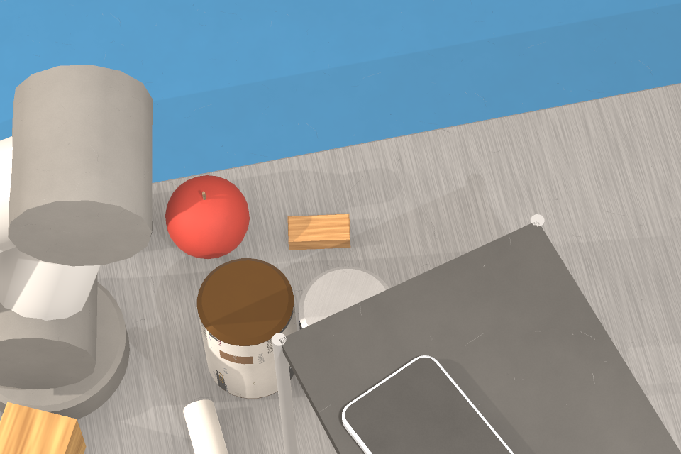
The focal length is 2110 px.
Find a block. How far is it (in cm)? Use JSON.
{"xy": [318, 232], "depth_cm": 173.0}
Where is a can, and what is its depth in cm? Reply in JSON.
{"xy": [245, 324], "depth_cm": 158.9}
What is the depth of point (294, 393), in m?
1.68
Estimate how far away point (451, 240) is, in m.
1.74
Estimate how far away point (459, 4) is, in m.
2.74
